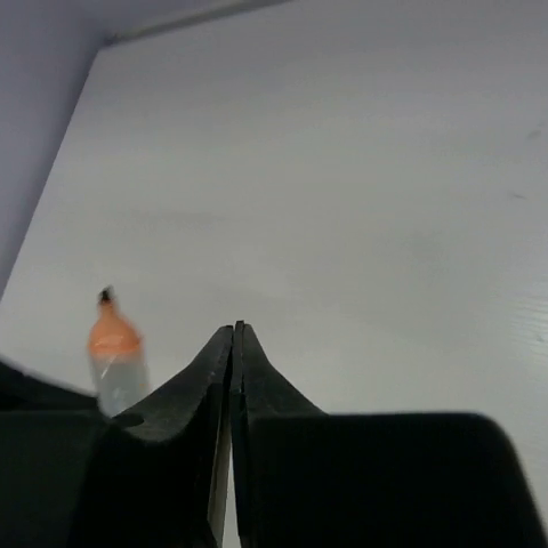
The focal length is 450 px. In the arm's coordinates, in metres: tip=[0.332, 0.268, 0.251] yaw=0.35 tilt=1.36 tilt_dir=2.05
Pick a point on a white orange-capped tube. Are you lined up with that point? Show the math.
White orange-capped tube: at (115, 341)
Going straight down, the gripper lands at: (407, 417)
Gap right in the picture ≈ -0.060 m
Gap up in the picture ≈ 0.009 m
Picture right, in the arm's axes = (cos(yaw), sin(yaw)) = (cos(0.35), sin(0.35)) = (0.939, 0.343)
Picture up, in the arm's axes = (-sin(yaw), cos(yaw)) = (-0.343, 0.939)
Move = gap right × picture right + gap up × picture up = -0.060 × (0.939, 0.343) + 0.009 × (-0.343, 0.939) = (-0.059, -0.012) m
Goal = tip + move = (0.332, 0.268) + (-0.059, -0.012) = (0.273, 0.256) m
Length of the move = √((-0.059)² + (-0.012)²) = 0.060 m
Lined up (within 0.02 m)? 0.060 ≥ 0.02, so no
